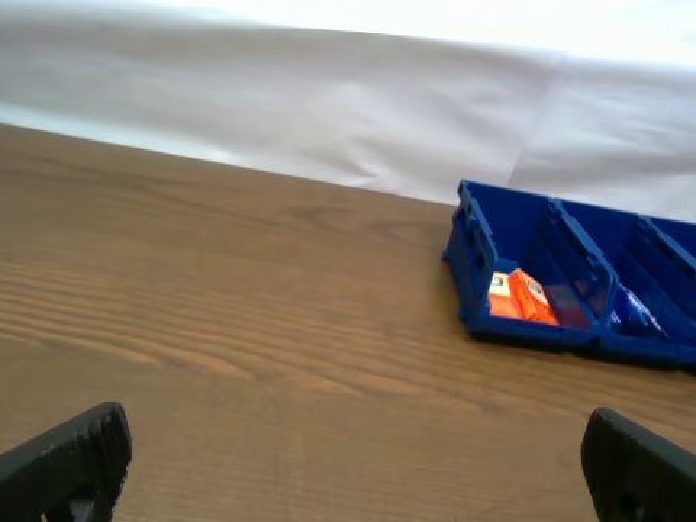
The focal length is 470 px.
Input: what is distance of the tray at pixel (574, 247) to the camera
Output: The depth is 16.3 in.
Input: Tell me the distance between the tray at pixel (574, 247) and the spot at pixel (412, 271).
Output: Around 5.9 in, point to point.
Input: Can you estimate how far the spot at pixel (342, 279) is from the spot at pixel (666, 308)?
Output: The distance is about 11.6 in.
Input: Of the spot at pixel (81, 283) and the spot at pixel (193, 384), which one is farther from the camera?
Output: The spot at pixel (81, 283) is more distant.
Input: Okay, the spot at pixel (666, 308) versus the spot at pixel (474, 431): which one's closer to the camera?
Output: It's the spot at pixel (474, 431).
